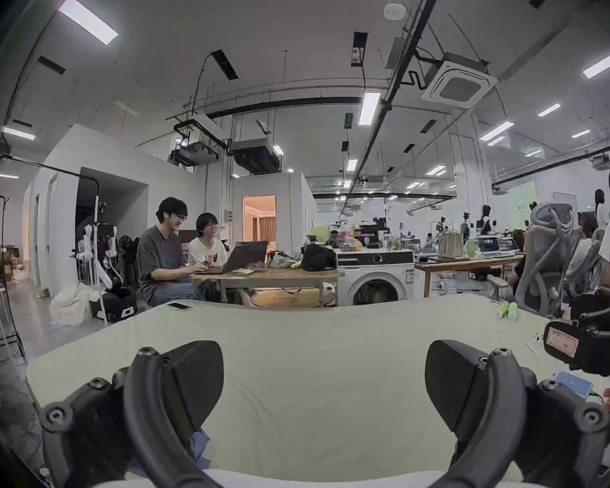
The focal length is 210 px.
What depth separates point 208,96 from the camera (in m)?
4.797

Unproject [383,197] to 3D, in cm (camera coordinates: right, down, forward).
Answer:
(327.3, -197.3, 819.7)

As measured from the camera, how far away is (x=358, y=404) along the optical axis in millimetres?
372

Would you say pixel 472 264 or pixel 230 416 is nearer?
pixel 230 416

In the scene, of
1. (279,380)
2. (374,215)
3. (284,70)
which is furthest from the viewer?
(374,215)

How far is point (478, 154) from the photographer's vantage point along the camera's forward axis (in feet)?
15.655

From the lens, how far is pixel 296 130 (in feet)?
23.801

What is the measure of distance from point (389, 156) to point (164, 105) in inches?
349.91

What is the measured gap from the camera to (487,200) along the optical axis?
15.707 feet

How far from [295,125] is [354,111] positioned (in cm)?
221.7

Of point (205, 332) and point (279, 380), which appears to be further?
point (205, 332)

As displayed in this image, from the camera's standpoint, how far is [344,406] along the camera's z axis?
0.373 metres

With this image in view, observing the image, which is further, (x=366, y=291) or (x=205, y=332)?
(x=366, y=291)

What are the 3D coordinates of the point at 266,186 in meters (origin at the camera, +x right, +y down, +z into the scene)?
(-1.254, -1.843, 6.480)

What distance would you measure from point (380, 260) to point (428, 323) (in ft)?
2.301

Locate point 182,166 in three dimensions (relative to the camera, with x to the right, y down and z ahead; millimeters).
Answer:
(-3832, -2377, 5496)

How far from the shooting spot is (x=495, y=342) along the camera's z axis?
18.43 inches

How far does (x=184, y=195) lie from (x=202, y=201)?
2.489ft

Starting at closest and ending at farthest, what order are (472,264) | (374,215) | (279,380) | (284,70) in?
(279,380) < (472,264) < (284,70) < (374,215)

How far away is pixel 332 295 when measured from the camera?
1.490 metres

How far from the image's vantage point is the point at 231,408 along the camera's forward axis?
1.188 ft

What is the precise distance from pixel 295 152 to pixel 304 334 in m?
8.888

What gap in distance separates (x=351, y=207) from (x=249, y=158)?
4.719 meters
